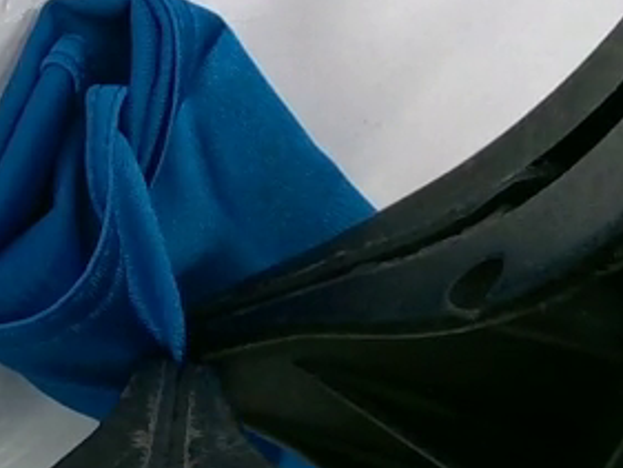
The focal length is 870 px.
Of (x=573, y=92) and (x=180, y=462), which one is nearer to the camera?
(x=180, y=462)

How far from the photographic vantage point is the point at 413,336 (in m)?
0.12

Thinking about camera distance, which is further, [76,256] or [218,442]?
[76,256]

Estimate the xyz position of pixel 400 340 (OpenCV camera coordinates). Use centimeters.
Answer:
(1.2, 1.5, 12.2)

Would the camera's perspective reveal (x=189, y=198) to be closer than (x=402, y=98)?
Yes

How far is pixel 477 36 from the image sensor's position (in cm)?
27.0

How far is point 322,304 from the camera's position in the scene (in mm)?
133

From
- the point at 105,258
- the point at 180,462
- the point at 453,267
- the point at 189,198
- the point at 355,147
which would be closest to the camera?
the point at 180,462

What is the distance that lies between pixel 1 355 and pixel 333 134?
11.2 cm

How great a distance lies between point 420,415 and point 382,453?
0.02 m

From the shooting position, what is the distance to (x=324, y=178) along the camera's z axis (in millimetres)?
199

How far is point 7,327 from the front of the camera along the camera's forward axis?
0.457 feet

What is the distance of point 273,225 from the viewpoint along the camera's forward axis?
0.19 m

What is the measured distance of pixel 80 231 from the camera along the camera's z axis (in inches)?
5.86

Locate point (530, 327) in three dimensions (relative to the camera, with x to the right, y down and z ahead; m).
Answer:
(0.026, 0.011, 0.105)

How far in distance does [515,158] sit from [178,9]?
75mm

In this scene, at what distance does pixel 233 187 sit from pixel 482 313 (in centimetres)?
8.4

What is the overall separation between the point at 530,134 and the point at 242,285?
2.23 inches

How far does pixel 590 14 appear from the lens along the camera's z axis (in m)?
0.32

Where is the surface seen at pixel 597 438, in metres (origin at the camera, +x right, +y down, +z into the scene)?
(0.036, 0.026, 0.114)

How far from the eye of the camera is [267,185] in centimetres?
18.7

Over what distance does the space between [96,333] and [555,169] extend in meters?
0.08

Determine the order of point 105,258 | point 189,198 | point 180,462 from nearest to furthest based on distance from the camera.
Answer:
point 180,462, point 105,258, point 189,198
